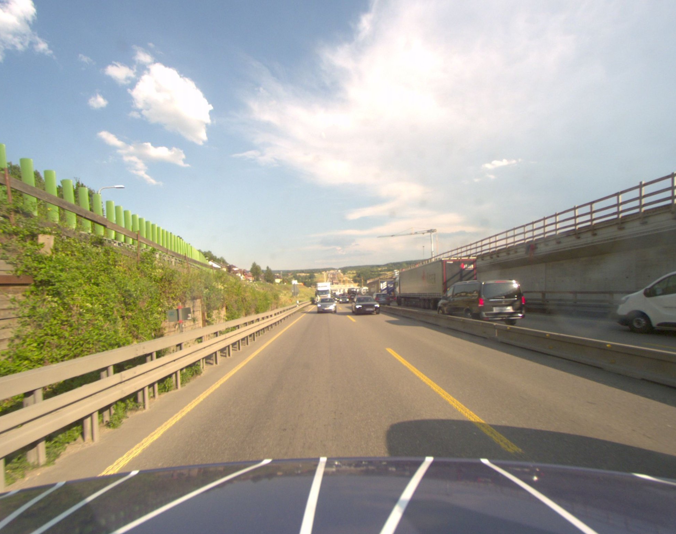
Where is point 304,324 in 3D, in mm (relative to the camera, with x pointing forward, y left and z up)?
(18334, 2075, -3495)

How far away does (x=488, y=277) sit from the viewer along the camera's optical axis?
32.3 metres

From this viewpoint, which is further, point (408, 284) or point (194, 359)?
point (408, 284)

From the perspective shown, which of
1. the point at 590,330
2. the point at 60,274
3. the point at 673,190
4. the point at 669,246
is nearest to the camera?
the point at 60,274

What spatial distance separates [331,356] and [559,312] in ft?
53.9

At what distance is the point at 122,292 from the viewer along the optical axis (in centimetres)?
562

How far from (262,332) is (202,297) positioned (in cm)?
394

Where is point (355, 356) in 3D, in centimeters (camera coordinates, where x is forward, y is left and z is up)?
(828, -45, -243)

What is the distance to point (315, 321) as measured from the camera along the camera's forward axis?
20.6 m

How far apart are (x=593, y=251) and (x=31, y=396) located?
956 inches

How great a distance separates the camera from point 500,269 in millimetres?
29950

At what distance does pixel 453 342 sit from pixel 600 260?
1526cm

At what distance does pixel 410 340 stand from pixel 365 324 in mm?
6190

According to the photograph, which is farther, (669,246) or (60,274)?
(669,246)

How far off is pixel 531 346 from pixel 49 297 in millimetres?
9510

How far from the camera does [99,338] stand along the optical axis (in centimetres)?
446

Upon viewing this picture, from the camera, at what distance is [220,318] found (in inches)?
477

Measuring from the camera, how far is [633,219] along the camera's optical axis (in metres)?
16.5

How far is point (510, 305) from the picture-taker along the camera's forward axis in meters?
11.9

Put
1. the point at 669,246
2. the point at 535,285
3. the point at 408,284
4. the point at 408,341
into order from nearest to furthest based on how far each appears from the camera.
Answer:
the point at 408,341, the point at 669,246, the point at 535,285, the point at 408,284

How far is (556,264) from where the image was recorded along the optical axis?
2303cm

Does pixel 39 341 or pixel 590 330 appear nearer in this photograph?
pixel 39 341

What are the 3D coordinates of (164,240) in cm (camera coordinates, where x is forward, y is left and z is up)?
(1467, 826, 118)
